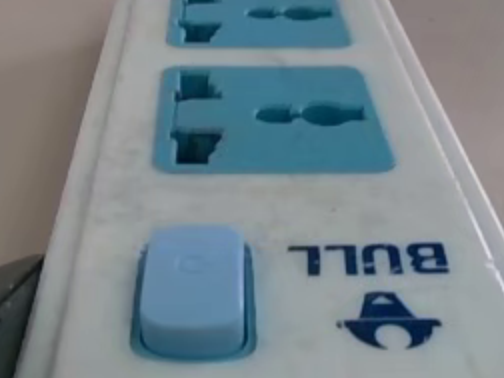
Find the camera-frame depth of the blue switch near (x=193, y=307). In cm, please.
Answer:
Roughly 7.8 centimetres
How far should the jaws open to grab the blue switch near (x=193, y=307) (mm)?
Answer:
Roughly 11 millimetres
